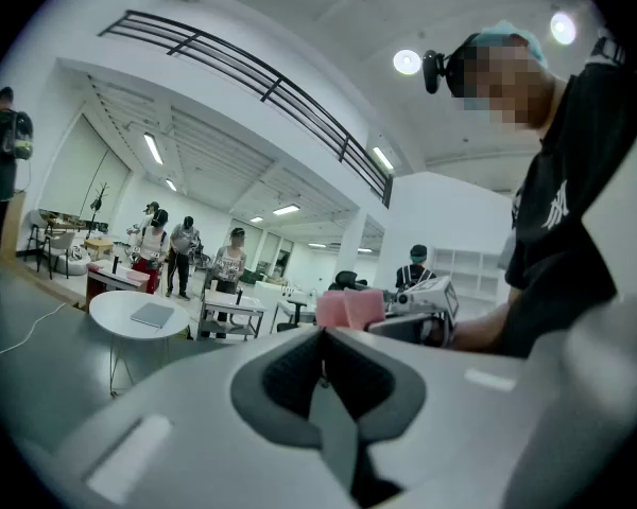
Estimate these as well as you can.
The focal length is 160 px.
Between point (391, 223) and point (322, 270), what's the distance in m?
4.07
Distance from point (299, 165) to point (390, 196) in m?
2.62
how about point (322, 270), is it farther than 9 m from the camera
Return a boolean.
False
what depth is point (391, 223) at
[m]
3.48
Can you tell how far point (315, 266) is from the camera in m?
6.95
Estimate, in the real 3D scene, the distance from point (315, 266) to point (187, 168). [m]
5.79
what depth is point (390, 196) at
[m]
3.68
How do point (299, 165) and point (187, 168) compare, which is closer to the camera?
point (299, 165)
